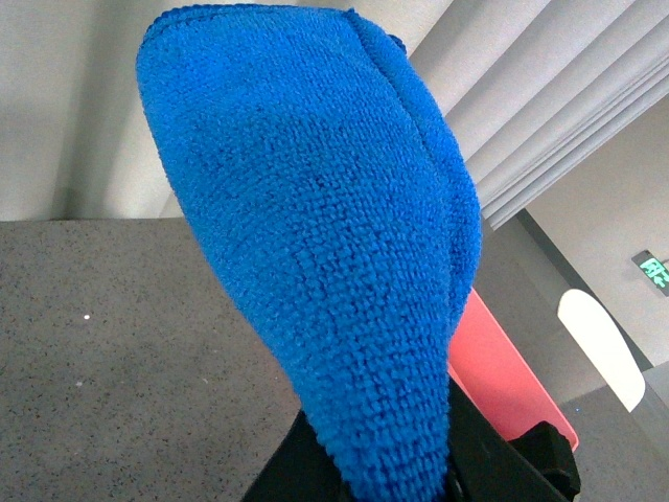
The towel at column 315, row 263 is at a depth of 7.2 cm.
The segment joining the surface at column 599, row 440 and the towel at column 315, row 263 has a length of 86.8 cm.
The 3D distance between the surface at column 140, row 357 and the surface at column 540, row 314 comes to 87.1 cm.
The surface at column 372, row 357 appears at a camera distance of 6.6 cm.
The range from the camera to the surface at column 599, row 440 is 72.7 cm.
